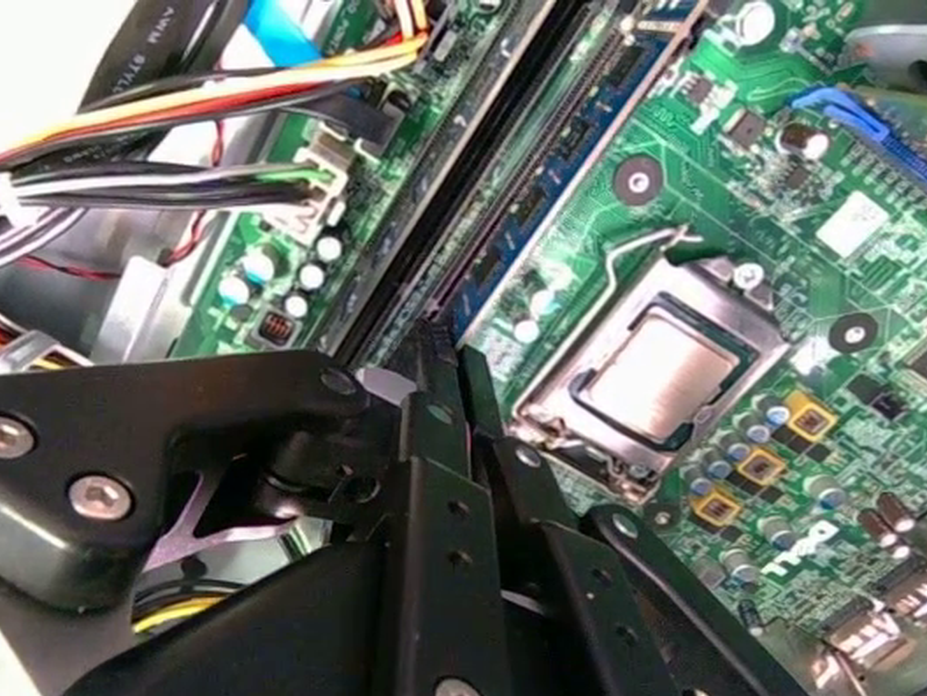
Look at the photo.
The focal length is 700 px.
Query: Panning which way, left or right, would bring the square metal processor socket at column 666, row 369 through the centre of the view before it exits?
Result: Right
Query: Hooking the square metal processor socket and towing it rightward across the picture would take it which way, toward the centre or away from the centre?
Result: Away from the centre
